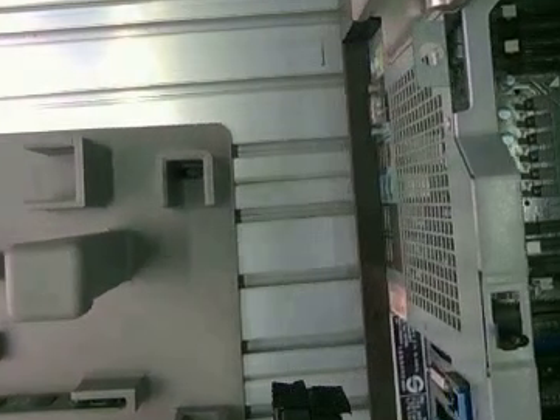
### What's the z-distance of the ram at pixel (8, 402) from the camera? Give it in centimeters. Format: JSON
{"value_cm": 35.8}

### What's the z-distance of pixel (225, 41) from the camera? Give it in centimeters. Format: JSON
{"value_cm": 37.4}

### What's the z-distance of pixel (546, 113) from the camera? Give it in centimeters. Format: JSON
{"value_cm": 35.9}

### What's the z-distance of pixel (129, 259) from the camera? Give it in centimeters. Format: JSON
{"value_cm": 36.3}

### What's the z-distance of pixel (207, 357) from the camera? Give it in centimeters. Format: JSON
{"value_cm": 37.1}

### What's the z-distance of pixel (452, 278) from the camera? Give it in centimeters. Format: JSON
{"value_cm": 24.3}

